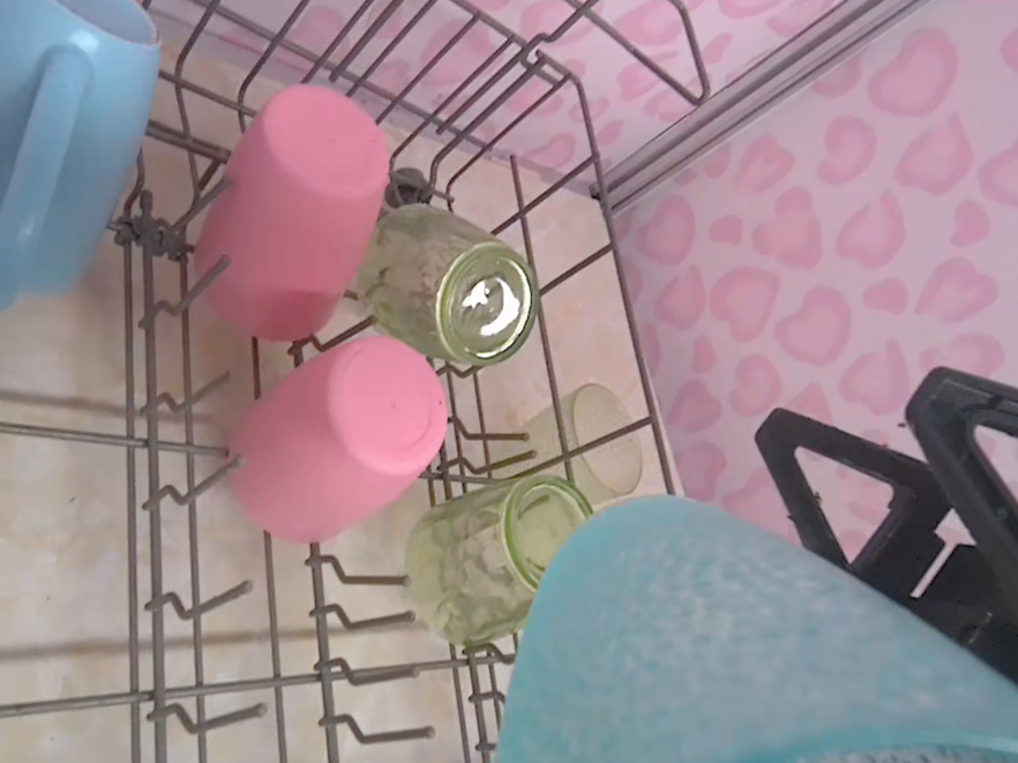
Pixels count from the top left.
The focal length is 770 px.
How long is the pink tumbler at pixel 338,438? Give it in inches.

4.4 inches.

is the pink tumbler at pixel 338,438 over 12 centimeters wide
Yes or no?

No.

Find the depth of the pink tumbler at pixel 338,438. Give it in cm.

31.5 centimeters.

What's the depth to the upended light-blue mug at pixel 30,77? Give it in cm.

26.3 centimeters.

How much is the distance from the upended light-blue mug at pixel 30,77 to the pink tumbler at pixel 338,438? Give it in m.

0.158 meters.

